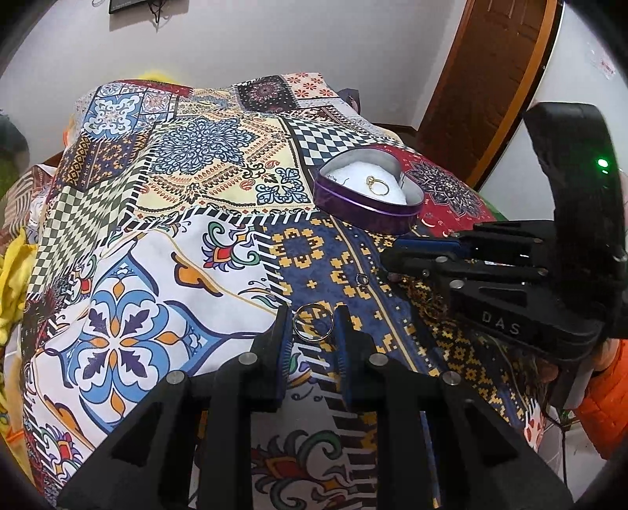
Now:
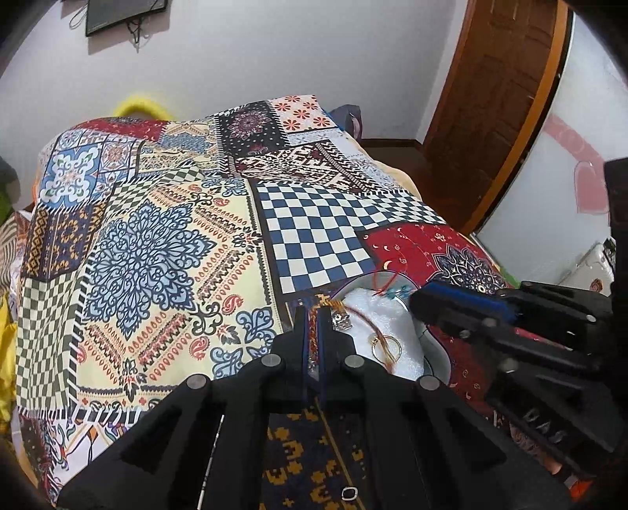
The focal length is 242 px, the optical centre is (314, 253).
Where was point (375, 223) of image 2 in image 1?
[368, 143]
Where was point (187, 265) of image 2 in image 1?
[238, 145]
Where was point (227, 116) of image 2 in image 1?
[246, 86]
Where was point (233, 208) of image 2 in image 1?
[269, 123]
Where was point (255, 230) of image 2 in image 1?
[286, 133]
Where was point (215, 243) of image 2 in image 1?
[259, 136]
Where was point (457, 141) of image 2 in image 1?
[450, 128]
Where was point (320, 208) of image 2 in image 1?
[329, 130]
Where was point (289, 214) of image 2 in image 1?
[308, 129]
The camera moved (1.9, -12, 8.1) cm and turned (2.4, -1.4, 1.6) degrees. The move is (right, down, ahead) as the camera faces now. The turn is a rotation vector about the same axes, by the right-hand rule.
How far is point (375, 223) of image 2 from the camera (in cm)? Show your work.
Same point in image 1: (368, 143)
Lens distortion: too large to triangulate
Depth by eye ≈ 25.1 cm
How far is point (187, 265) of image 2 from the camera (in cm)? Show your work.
Same point in image 1: (238, 145)
Lens distortion: too large to triangulate
Depth by eye ≈ 17.4 cm
